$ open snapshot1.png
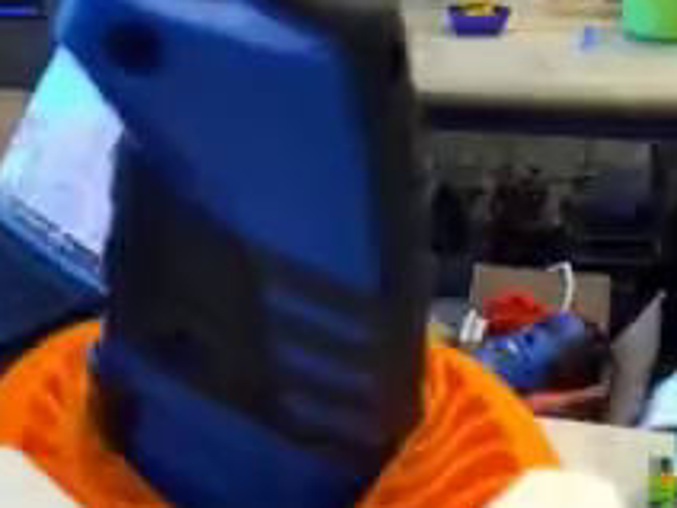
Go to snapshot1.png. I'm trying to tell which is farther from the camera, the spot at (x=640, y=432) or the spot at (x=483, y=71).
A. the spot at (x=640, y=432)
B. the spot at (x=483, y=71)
B. the spot at (x=483, y=71)
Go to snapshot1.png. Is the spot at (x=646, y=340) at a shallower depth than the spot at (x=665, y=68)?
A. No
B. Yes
B. Yes
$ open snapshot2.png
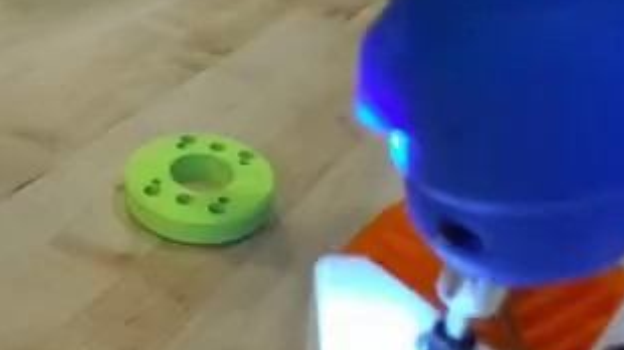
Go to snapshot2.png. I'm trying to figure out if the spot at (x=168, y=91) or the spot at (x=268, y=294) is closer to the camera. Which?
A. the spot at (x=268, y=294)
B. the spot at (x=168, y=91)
A. the spot at (x=268, y=294)
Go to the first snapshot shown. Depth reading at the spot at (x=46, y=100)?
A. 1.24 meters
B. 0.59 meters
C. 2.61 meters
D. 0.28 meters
A. 1.24 meters
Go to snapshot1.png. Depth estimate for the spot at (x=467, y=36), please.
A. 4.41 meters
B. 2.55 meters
B. 2.55 meters
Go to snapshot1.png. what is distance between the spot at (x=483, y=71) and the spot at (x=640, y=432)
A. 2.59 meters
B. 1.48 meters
B. 1.48 meters
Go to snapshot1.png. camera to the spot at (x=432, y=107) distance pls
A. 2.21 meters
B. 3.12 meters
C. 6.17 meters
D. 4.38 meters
A. 2.21 meters
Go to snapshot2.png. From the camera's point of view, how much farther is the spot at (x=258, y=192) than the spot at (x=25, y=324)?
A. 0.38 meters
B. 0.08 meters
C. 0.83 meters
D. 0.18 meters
B. 0.08 meters
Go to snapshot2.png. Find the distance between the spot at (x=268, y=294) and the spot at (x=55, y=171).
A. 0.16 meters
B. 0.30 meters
A. 0.16 meters
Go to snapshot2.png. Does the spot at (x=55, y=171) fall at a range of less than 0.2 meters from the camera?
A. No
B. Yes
A. No
